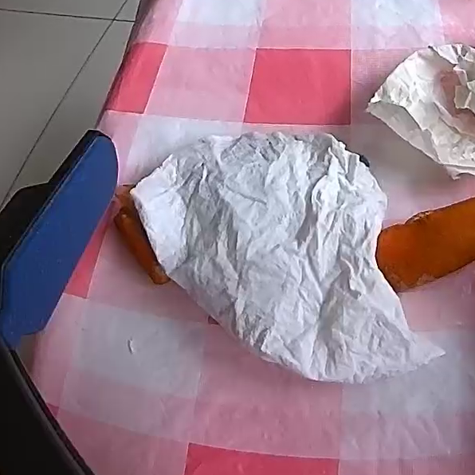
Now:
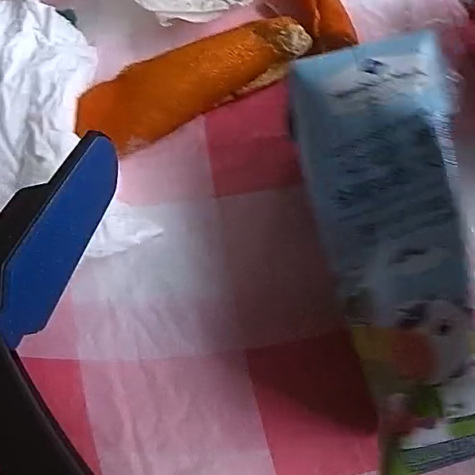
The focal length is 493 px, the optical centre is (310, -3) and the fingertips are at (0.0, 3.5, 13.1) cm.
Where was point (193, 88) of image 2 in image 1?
out of view
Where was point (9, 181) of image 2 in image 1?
[314, 309]
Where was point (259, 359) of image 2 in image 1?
out of view
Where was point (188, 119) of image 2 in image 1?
[471, 261]
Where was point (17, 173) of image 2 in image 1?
[323, 303]
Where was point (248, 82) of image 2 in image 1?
out of view
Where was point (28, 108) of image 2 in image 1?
[339, 246]
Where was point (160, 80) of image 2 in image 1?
[457, 229]
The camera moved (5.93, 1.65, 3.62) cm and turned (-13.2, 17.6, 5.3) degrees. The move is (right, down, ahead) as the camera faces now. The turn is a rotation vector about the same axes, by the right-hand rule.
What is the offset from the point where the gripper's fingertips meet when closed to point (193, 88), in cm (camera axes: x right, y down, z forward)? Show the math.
In image 1: out of view, so can't triangulate
Depth ≈ 16.9 cm
Right of the camera = (x − centre x) × depth / focal length = (193 − 310) × 16.9 / 493 = -4.0 cm
Down from the camera = (y − centre y) × depth / focal length = (88 − (-3)) × 16.9 / 493 = 3.1 cm
Offset = (right, down, depth) − fingertips = (-4.0, 3.1, 16.9) − (0.0, 3.5, 13.1) = (-4.0, -0.4, 3.8) cm
Would the fingertips close on that exact spot? no
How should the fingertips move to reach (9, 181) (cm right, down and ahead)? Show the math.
In image 1: (314, 309)
Lens distortion: too large to triangulate
Depth ≈ 13.1 cm
Right of the camera ≈ -9.8 cm
Down from the camera ≈ 6.0 cm
Offset = (right, down, depth) − fingertips = (-9.8, 6.0, 13.1) − (0.0, 3.5, 13.1) = (-9.8, 2.5, 0.0) cm
Would the fingertips close on that exact spot? no
